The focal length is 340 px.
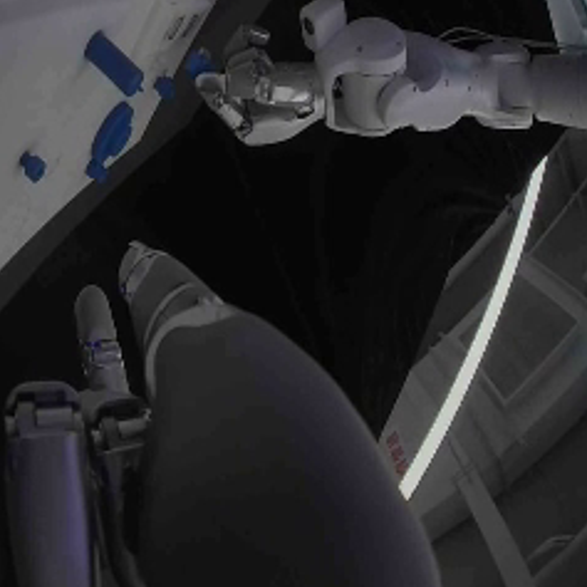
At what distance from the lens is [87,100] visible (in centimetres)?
19.5

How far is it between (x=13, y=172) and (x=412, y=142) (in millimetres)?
1135

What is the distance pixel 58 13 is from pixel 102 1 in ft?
0.130

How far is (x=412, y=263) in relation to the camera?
3.741 ft

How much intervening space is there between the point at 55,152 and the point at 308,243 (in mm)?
737

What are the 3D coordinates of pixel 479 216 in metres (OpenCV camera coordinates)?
(0.801, -0.272, 1.366)

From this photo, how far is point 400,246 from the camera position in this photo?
1.089m

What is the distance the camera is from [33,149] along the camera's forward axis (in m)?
0.162

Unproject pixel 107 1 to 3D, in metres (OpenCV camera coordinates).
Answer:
(-0.093, -0.142, 0.148)

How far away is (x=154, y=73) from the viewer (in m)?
0.326

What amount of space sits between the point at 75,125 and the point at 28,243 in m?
0.149

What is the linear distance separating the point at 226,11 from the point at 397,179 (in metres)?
0.741

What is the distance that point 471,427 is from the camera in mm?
2049

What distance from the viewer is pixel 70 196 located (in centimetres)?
31.4

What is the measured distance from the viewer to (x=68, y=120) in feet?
0.606

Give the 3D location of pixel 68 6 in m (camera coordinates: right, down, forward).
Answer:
(-0.099, -0.122, 0.120)

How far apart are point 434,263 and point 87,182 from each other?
116.6cm

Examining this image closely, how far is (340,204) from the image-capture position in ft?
3.073
